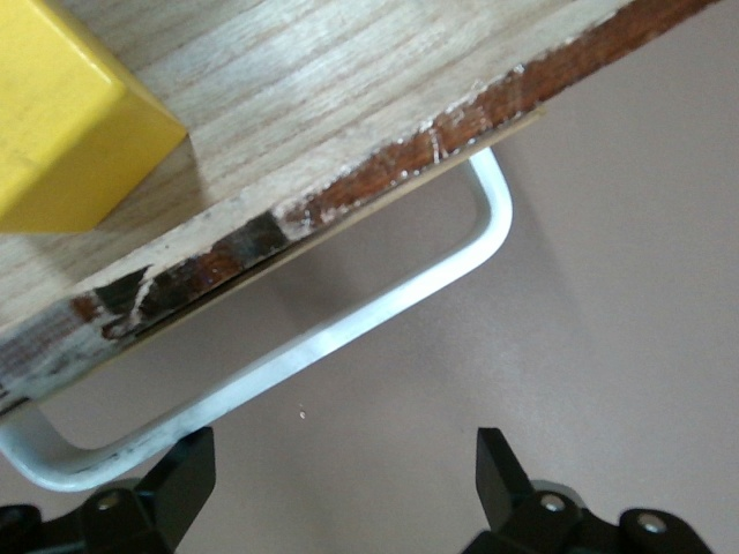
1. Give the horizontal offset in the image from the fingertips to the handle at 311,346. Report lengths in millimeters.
Left 9 mm.
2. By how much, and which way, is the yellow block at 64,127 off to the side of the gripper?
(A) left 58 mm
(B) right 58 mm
A
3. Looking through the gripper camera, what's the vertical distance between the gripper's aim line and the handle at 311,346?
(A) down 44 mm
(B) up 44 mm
B
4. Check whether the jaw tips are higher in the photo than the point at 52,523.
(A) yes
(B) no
A
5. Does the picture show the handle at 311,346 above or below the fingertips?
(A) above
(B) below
A
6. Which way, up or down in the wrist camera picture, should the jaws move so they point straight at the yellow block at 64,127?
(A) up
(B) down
A
